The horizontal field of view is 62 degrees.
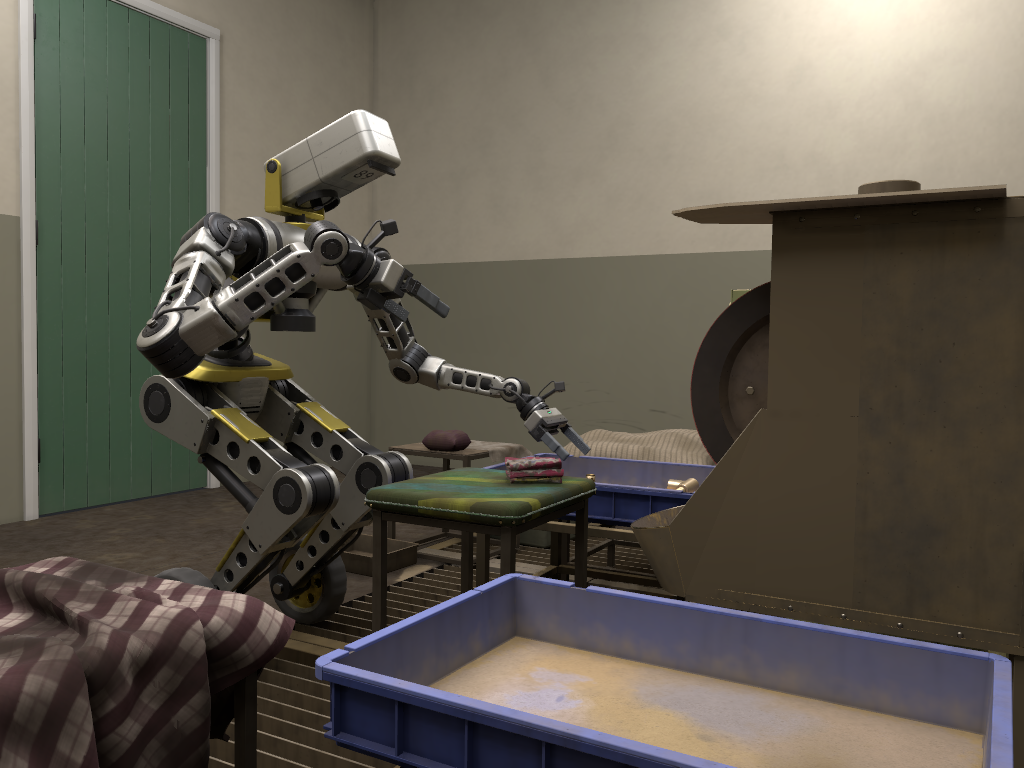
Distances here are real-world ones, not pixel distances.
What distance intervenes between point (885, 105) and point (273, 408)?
2.866 metres

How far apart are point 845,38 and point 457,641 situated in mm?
3400

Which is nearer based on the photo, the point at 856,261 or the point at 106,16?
the point at 856,261

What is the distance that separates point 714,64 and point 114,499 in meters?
3.174

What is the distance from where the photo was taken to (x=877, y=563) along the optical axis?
1.134 metres

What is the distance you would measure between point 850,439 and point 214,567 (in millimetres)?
1954

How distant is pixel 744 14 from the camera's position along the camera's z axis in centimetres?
375.6

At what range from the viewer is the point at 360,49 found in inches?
183.26

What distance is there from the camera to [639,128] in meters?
4.008

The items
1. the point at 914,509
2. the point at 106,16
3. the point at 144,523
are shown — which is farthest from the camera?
the point at 106,16

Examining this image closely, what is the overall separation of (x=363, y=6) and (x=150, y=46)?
150.3 centimetres

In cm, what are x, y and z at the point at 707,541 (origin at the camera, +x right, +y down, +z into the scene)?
(28.5, 23.0, 124.3)

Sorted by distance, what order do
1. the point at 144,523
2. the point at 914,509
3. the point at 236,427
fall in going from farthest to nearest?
1. the point at 144,523
2. the point at 236,427
3. the point at 914,509

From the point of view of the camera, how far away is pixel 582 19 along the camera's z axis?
13.553 ft

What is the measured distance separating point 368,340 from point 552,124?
1561 millimetres

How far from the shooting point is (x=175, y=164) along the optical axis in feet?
11.914

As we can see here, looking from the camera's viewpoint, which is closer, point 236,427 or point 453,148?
point 236,427

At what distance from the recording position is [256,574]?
170.6 cm

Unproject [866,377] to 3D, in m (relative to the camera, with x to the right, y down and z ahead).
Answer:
(0.472, -0.009, 1.133)

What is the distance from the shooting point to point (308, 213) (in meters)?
1.767

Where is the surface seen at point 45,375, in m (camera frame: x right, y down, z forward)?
(-1.732, -0.032, 3.162)

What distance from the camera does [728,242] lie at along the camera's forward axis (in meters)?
3.822

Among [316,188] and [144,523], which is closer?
[316,188]
